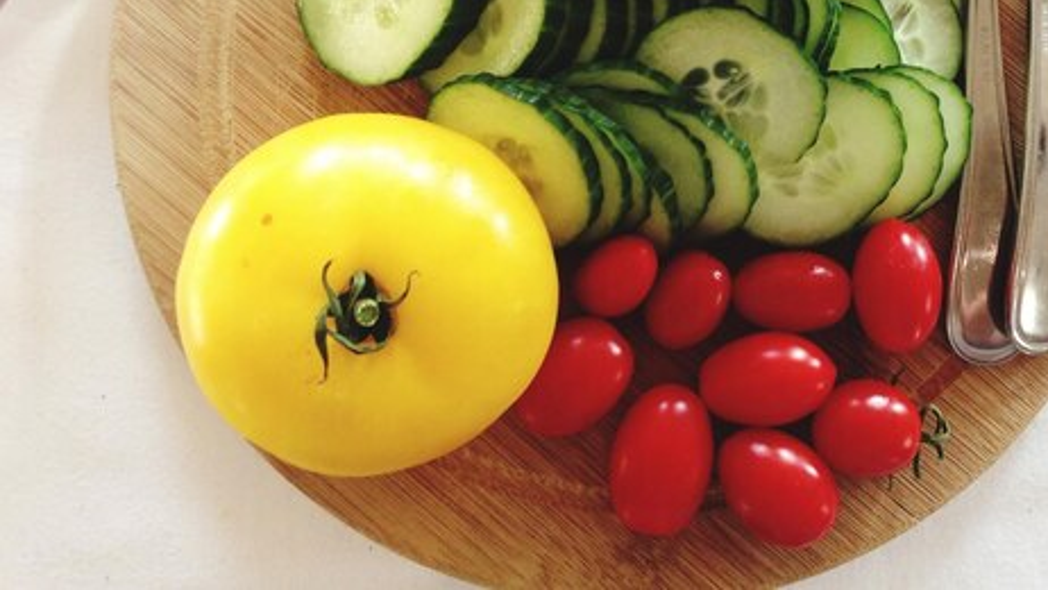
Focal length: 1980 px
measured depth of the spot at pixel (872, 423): 499 millimeters.
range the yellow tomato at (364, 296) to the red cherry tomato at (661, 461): 99 millimeters.
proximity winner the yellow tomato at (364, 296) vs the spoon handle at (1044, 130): The yellow tomato.
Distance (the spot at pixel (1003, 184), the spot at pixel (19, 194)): 260 millimeters.
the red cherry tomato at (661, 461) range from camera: 494 millimeters.
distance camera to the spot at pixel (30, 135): 526 millimeters.
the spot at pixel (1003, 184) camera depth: 523 millimeters.
